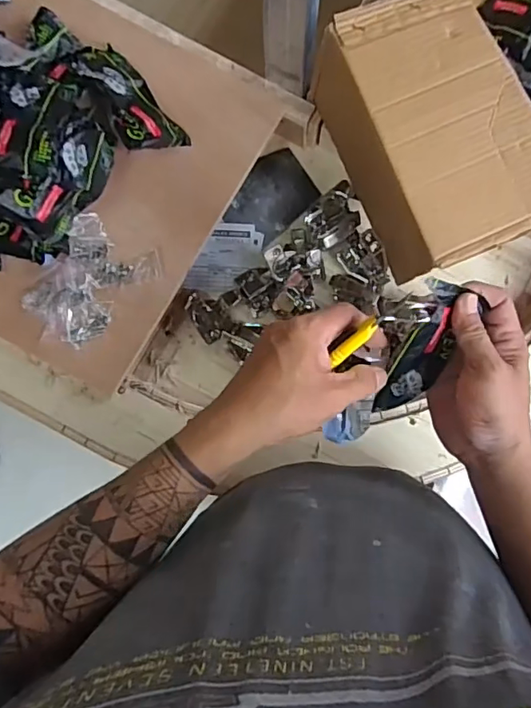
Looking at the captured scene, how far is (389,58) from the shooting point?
490 mm

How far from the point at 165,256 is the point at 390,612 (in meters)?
0.422

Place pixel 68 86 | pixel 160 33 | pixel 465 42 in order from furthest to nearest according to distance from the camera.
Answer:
pixel 160 33
pixel 68 86
pixel 465 42

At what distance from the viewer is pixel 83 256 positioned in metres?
0.570

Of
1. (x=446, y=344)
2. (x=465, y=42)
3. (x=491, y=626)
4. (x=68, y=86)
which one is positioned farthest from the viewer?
(x=68, y=86)

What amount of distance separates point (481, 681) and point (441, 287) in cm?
26.2

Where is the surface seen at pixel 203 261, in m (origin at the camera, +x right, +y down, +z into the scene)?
(-0.071, -0.109, 0.637)

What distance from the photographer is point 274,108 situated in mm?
610

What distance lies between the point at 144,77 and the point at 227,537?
511mm

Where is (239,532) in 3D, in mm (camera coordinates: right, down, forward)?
(-15, 110, 333)

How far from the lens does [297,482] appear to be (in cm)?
41.9

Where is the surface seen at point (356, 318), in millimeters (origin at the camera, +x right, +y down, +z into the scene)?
(73, -28, 417)

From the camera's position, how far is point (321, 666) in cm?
23.3

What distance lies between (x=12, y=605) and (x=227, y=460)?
0.152 metres

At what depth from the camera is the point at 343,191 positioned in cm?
61.0

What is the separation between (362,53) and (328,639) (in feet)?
1.579

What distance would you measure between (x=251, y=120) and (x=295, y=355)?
34.6 cm

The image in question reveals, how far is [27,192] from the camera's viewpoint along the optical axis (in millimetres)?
519

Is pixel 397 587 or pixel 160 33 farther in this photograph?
pixel 160 33

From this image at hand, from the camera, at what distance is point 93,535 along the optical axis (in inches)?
14.08

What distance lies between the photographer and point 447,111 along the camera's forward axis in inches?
19.28

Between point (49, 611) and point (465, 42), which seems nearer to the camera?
point (49, 611)

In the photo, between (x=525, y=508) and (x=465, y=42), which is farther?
(x=465, y=42)
